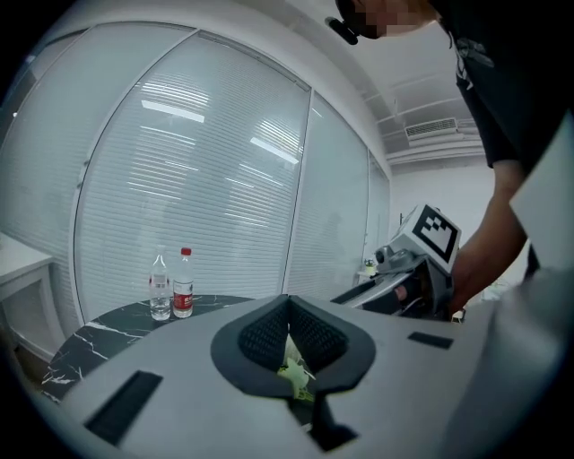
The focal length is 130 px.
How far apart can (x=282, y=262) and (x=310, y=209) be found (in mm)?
415

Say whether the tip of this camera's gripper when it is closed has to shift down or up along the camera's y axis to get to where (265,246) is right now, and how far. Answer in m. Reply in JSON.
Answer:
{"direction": "down", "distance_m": 0.046}

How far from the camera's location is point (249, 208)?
0.692 meters

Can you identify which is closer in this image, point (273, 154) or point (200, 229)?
point (200, 229)

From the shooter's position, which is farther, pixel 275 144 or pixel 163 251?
pixel 275 144

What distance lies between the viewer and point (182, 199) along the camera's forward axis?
1.630ft

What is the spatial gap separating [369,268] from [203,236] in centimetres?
166.7

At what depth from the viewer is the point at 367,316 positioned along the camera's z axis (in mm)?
64

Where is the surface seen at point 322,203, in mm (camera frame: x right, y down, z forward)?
(274, -196, 1006)

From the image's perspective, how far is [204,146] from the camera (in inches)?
20.94

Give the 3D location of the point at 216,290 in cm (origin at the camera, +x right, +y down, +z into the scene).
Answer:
(-34.4, 30.7, 58.6)

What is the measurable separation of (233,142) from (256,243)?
1.840ft

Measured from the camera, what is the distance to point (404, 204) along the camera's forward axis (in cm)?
205.5

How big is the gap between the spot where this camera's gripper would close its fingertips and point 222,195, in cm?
62.5

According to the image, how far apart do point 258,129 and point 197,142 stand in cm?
36.2

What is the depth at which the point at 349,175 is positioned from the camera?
4.096ft

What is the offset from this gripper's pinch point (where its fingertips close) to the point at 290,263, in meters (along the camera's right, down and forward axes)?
(0.014, 0.167, 0.732)

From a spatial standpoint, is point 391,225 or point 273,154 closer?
point 273,154

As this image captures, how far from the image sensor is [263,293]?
2.422ft

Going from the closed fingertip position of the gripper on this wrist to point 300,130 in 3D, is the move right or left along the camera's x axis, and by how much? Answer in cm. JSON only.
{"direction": "right", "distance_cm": 9.0}

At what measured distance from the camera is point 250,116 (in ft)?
2.147

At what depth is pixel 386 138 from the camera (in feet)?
6.881

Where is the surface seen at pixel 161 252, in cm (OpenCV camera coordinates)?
(-36.8, 7.0, 31.2)

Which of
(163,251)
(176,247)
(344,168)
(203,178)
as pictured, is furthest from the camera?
(344,168)

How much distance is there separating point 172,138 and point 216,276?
0.687 meters

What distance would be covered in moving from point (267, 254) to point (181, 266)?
465 millimetres

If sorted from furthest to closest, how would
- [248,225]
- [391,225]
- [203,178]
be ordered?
[391,225], [248,225], [203,178]
